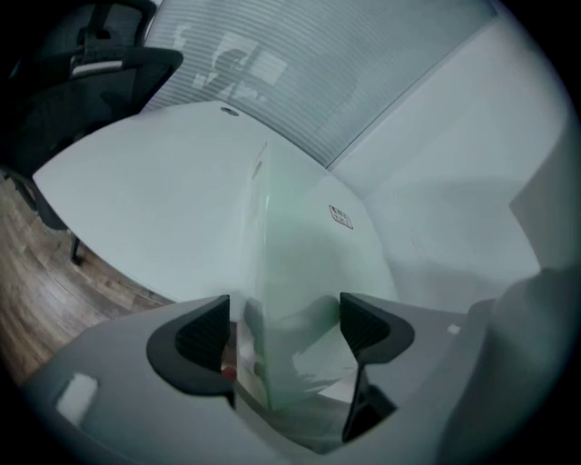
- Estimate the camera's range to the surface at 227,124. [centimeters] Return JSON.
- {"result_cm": 29.8}
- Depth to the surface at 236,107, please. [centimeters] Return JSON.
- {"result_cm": 40.9}
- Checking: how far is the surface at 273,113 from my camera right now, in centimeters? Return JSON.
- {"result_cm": 43.4}
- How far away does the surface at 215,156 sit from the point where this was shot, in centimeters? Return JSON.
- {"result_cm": 21.2}
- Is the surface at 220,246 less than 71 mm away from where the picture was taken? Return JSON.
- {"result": false}
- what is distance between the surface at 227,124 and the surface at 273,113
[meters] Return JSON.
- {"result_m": 0.244}
